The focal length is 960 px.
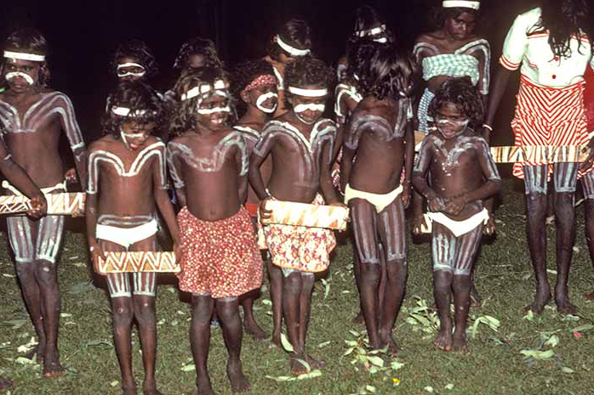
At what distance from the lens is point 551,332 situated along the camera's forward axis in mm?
7273

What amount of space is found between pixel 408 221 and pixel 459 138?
379 centimetres

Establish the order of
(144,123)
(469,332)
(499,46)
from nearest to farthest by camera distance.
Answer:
1. (144,123)
2. (469,332)
3. (499,46)

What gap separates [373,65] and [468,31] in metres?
1.32

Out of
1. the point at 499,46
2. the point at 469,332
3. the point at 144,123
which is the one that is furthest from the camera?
the point at 499,46

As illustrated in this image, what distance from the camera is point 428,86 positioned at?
773cm

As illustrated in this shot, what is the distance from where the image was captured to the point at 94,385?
6564 mm

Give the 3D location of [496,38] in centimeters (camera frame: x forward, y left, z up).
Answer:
(1991, -413, 330)

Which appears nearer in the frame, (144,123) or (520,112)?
(144,123)

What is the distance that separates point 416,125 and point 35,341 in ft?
11.5

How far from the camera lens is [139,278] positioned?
20.4 feet

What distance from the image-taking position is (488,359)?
6814mm

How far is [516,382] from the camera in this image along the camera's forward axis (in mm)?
6436

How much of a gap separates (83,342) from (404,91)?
3069 millimetres

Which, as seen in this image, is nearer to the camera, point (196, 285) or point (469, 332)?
point (196, 285)

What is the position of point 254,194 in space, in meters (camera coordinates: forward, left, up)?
(7.26, 0.32, 0.02)

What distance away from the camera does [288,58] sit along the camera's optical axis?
296 inches

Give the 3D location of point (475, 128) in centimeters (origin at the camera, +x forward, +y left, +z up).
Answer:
(715, -132, 51)

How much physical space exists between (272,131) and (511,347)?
2.37 meters

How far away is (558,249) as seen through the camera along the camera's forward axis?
773 centimetres

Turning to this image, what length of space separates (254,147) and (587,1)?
291 centimetres

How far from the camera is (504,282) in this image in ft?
27.9

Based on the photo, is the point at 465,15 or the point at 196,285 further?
the point at 465,15
